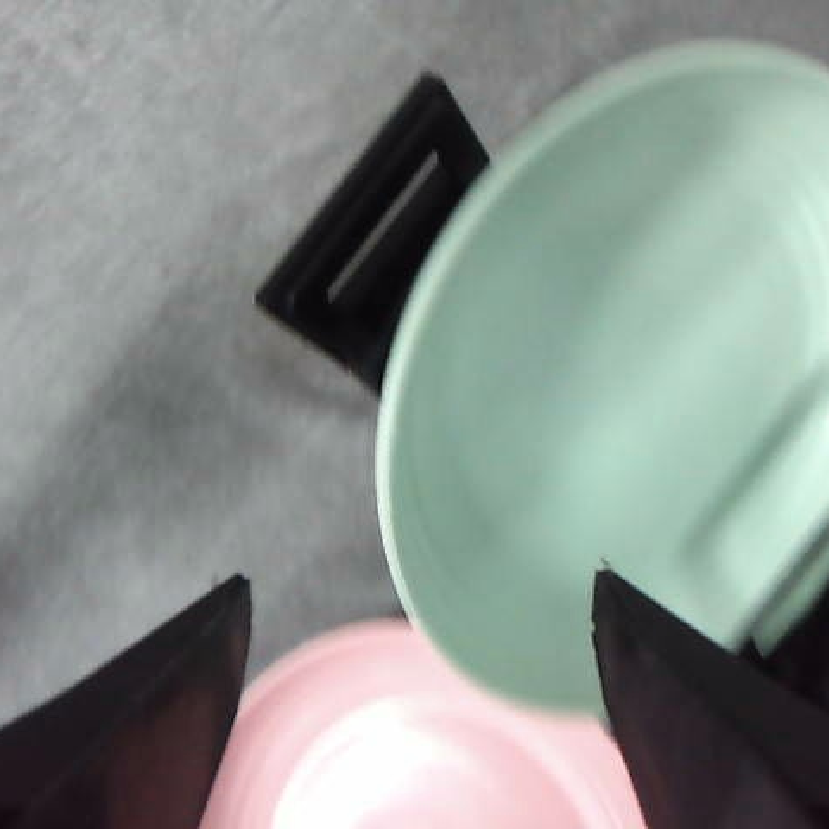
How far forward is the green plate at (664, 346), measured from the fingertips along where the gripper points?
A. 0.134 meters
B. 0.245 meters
A
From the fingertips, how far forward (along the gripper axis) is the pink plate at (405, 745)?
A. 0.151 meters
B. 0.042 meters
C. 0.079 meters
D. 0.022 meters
A
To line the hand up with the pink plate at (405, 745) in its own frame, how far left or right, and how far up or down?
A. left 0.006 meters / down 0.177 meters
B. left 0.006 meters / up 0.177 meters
A
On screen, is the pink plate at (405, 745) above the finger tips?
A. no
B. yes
A
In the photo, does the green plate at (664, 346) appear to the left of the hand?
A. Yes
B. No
B
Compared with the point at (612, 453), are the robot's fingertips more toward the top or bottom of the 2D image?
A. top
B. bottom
B
